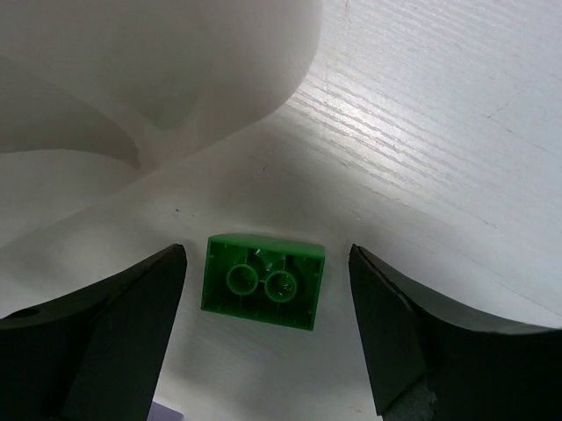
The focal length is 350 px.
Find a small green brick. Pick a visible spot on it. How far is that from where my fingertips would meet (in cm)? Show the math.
Where the fingertips would meet: pixel (266, 254), depth ≈ 14.9 cm
Small green brick: pixel (262, 278), depth ≈ 14.2 cm
Ahead = object depth - fingertip depth = 14.2 - 14.9 = -0.7 cm
Right of the fingertips ≈ -0.2 cm
Down from the fingertips ≈ 0.9 cm
Total distance = √(ahead² + right² + down²) = √((-0.7)² + (-0.2)² + 0.9²) = 1.2 cm
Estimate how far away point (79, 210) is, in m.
0.168
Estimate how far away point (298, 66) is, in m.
0.148
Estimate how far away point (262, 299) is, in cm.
14.6
